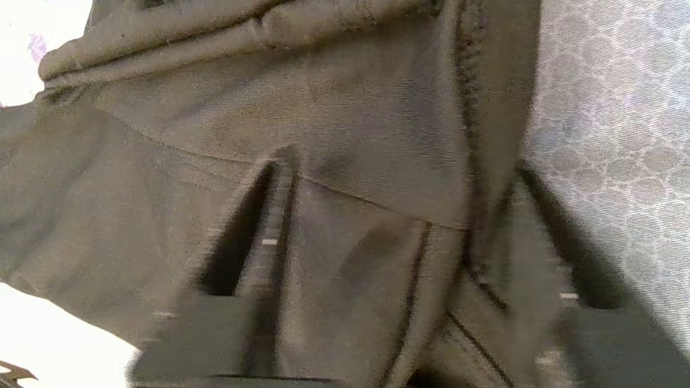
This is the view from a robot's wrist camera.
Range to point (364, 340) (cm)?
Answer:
approx. 14.4 cm
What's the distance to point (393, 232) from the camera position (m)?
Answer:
approx. 0.138 m
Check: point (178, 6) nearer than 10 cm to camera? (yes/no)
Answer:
no
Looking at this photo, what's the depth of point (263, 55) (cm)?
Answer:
approx. 16.0 cm
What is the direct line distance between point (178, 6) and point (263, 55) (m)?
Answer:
approx. 0.035 m
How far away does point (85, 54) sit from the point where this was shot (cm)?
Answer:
approx. 19.0 cm
